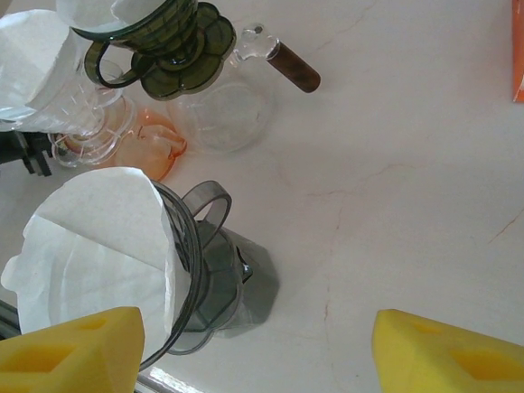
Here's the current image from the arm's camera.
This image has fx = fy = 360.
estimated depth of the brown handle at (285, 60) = 0.315 meters
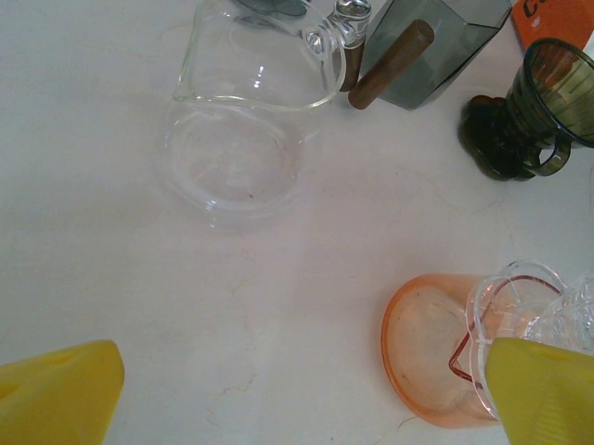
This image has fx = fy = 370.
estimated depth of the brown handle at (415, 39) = 0.239 meters
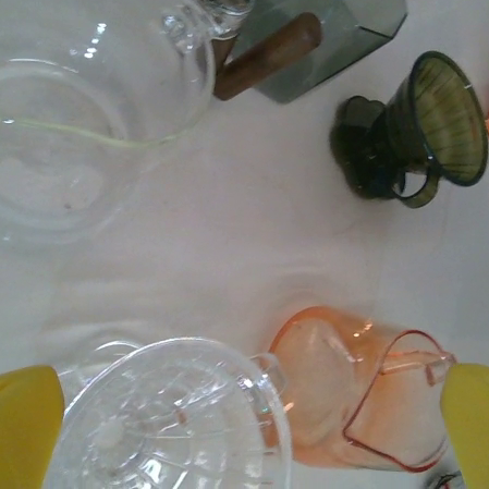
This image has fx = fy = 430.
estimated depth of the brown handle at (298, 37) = 0.224 meters
